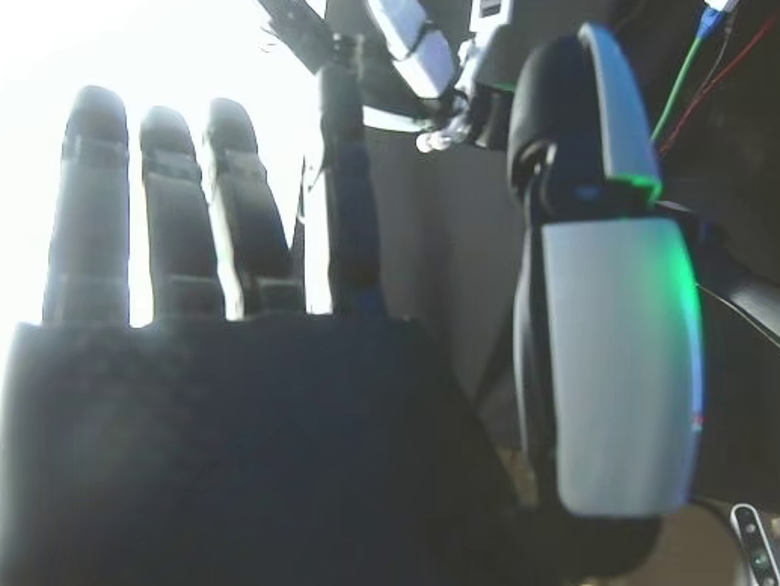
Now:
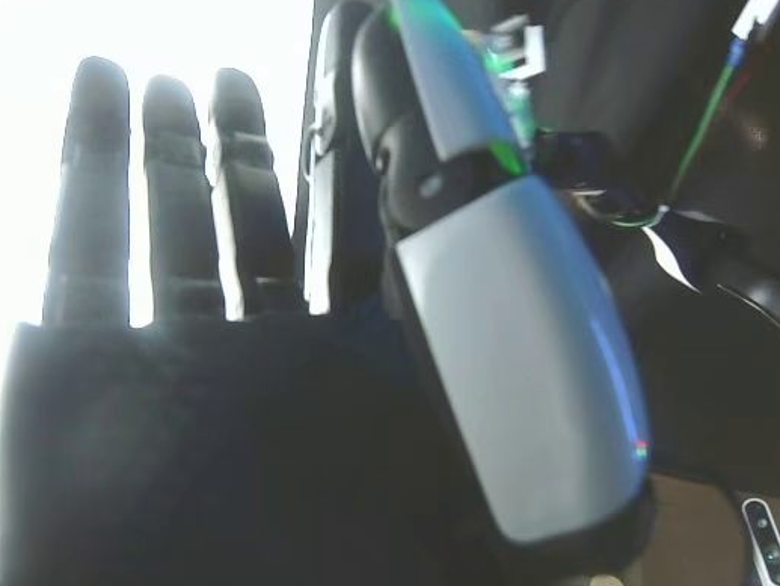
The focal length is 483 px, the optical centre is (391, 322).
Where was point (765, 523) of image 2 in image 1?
[753, 528]
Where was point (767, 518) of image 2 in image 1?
[755, 523]
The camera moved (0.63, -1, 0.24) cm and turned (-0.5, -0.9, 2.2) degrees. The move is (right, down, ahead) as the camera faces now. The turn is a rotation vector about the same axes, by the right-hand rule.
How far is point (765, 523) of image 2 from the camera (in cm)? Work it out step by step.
Match in image 1: (753, 528)
Lens distortion: too large to triangulate
Depth by eye ≈ 40.2 cm
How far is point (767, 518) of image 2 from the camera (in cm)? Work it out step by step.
Match in image 1: (755, 523)
Lens distortion: too large to triangulate
Depth by eye ≈ 40.4 cm
